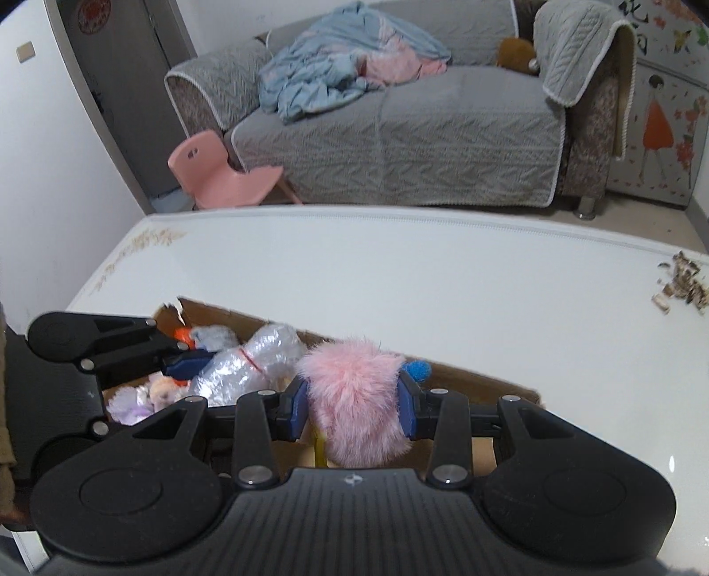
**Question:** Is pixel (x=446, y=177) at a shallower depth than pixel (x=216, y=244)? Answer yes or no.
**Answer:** No.

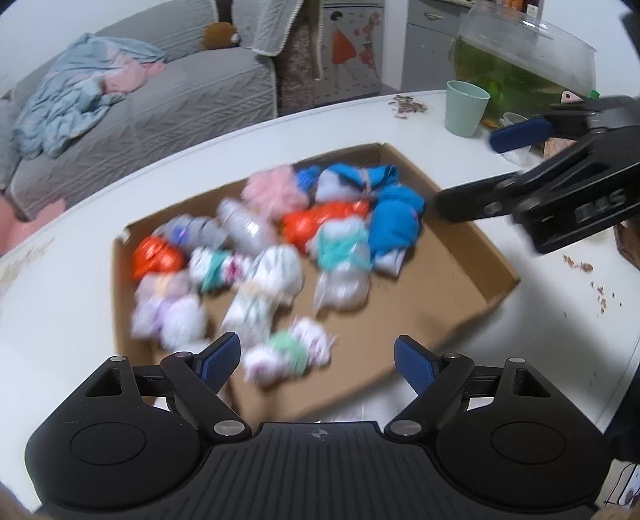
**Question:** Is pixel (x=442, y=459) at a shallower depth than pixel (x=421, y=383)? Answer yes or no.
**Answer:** Yes.

